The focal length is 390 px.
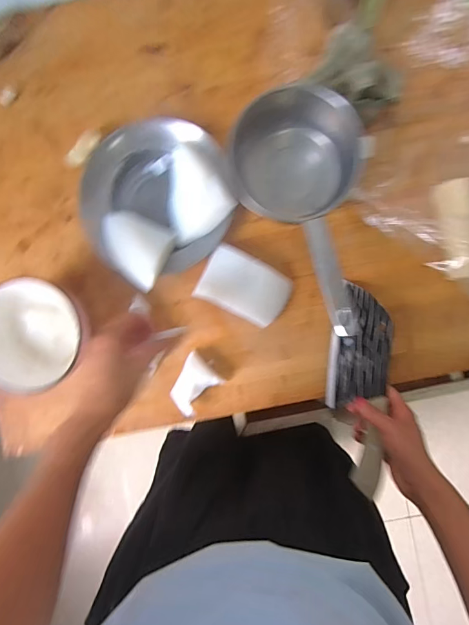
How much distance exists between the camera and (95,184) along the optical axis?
0.550m

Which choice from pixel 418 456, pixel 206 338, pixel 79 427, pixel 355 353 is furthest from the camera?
pixel 206 338

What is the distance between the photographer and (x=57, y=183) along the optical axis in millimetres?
580

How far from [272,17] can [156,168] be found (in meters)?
0.256

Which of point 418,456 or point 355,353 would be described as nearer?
point 418,456

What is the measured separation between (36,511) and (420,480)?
1.185 feet

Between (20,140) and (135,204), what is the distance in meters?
0.194

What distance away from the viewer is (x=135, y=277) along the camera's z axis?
0.529m

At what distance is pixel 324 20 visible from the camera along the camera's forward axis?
520 mm

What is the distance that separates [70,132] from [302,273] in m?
0.391

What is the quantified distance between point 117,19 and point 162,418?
22.26 inches

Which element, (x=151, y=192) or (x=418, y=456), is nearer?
(x=418, y=456)

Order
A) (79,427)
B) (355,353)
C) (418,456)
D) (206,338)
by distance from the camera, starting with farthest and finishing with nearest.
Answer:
(206,338) > (355,353) > (418,456) > (79,427)

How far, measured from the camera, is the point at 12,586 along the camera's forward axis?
0.294 meters

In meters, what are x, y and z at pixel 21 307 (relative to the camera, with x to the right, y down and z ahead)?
(-0.287, -0.006, 0.547)

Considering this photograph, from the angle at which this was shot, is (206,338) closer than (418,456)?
No

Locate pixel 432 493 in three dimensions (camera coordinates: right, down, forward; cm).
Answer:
(20.1, 18.3, 38.6)

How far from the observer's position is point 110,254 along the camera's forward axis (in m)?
0.555

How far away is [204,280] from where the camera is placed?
20.91 inches

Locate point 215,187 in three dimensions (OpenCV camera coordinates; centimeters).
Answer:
(-2.4, -16.6, 52.6)

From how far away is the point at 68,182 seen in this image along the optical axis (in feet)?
1.892

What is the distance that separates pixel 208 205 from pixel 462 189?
325 millimetres

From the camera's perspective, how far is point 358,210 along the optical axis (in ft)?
1.739
